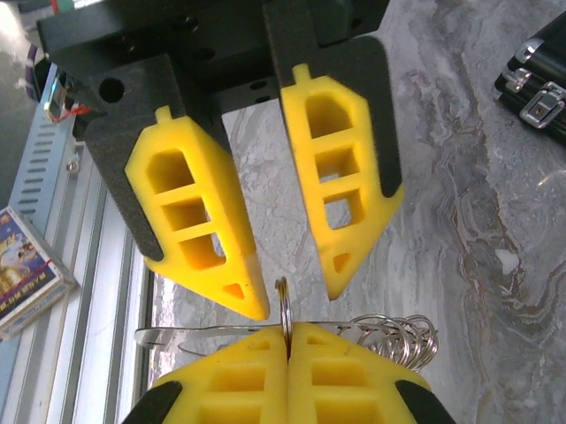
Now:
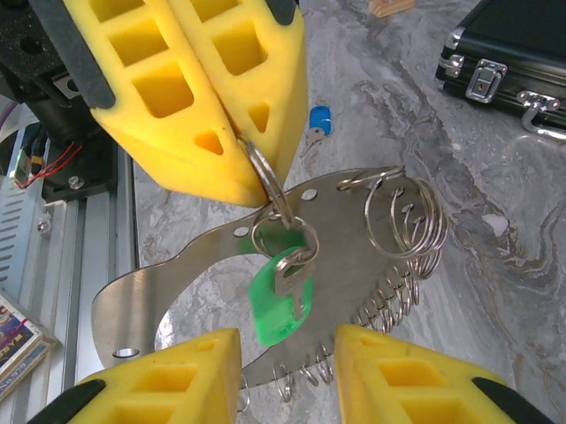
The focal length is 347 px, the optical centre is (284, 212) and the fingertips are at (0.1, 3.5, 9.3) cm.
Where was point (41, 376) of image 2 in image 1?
[59, 311]
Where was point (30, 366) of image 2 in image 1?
[51, 301]
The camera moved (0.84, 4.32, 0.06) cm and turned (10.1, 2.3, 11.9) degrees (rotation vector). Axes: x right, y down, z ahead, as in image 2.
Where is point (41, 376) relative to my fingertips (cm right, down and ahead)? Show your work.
Same point in image 1: (59, 311)
Lens distortion: small
With the camera's turn undone = (59, 311) rotated by (-10.1, -2.3, -11.9) degrees = (54, 438)
Disparity in y = 438 - 376 = 62 px
Pixels from centre = 438 - 212 = 226 px
Depth = (focal length * move down - pixels from centre * move ahead) / disparity = (347 * 4.32 - 226 * 0.06) / 62 = (1499.04 - 13.56) / 62 = 1485.48 / 62 = 24.0 cm
Right of the camera ~ -17.1 cm
Down from the camera ~ 11.6 cm
From the fingertips = (right, down, depth) - fingertips = (-17.1, 11.6, 24.0) - (0.1, 3.5, 9.3) = (-17.2, 8.1, 14.7) cm
Would closing now pinch that exact spot? no
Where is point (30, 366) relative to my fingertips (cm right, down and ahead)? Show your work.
Same point in image 1: (51, 301)
Lens distortion: small
With the camera's turn undone = (51, 301) rotated by (-10.1, -2.3, -11.9) degrees = (44, 428)
Disparity in y = 428 - 366 = 62 px
Pixels from centre = 428 - 212 = 216 px
Depth = (focal length * move down - pixels from centre * move ahead) / disparity = (347 * 4.32 - 216 * 0.06) / 62 = (1499.04 - 12.96) / 62 = 1486.08 / 62 = 24.0 cm
Right of the camera ~ -17.8 cm
Down from the camera ~ 10.8 cm
From the fingertips = (right, down, depth) - fingertips = (-17.8, 10.8, 24.0) - (0.1, 3.5, 9.3) = (-17.9, 7.3, 14.7) cm
Would closing now pinch that exact spot? no
